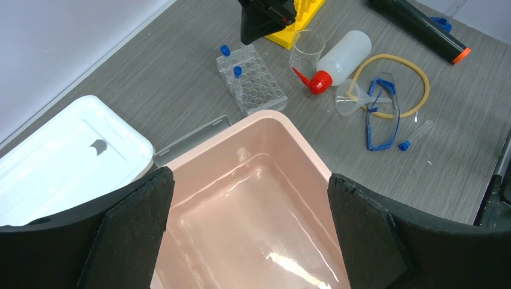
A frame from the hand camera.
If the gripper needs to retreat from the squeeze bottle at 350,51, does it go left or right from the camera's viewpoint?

left

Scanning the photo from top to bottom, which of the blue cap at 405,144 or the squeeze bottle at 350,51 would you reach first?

the squeeze bottle

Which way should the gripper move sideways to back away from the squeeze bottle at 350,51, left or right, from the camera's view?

left

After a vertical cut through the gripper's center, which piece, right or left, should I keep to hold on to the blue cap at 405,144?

right

